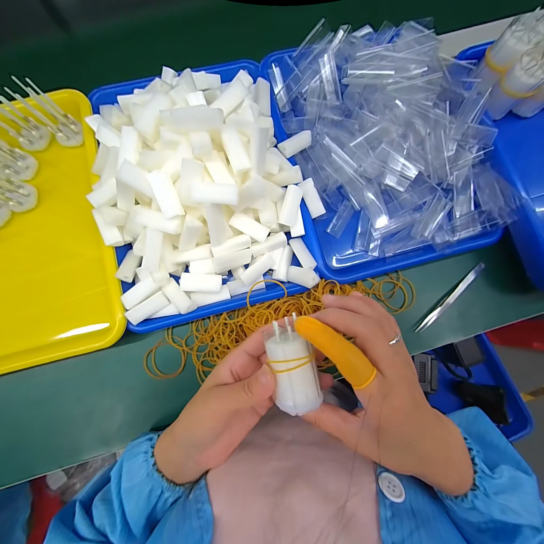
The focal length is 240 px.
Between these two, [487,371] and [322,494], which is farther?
[487,371]

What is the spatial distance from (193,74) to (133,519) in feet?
1.578

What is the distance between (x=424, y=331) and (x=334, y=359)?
220 millimetres

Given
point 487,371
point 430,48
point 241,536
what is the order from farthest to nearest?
point 487,371, point 430,48, point 241,536

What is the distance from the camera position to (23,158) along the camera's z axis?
1.025 feet

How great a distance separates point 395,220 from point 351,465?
27.2cm

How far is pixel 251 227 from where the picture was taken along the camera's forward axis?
0.271 metres

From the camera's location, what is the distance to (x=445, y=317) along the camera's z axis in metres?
0.314

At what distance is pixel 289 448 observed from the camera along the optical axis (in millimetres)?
230

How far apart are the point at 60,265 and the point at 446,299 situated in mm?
596

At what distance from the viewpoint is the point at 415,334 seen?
315 millimetres

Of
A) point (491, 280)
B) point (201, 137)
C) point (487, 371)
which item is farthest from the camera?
point (487, 371)

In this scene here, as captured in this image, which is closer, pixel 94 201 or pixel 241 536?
pixel 241 536

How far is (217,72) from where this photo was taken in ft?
1.080

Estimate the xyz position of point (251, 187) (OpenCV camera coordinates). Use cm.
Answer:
(-2.0, -8.6, 23.9)

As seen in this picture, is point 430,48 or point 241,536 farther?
point 430,48

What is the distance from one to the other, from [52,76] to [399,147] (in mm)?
804

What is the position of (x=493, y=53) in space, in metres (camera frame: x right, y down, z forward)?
(0.273, -0.270, 0.290)

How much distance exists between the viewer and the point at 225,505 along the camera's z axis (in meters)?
0.186

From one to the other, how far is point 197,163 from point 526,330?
1542mm

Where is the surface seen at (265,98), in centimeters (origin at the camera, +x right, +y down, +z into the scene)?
(-0.9, -22.9, 31.0)

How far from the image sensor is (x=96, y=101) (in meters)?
0.317

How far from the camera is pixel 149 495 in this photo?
210 millimetres
